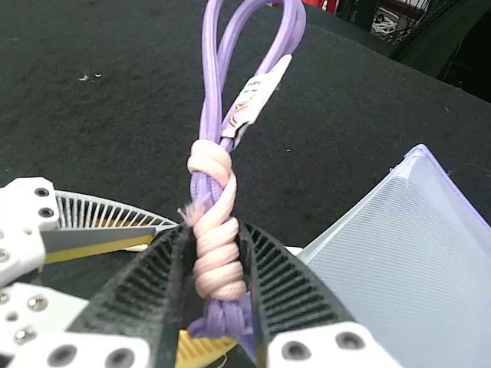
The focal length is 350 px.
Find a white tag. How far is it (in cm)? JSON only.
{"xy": [255, 95], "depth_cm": 13.6}
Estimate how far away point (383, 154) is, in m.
0.316
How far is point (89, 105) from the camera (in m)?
0.347
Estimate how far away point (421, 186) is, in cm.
29.7
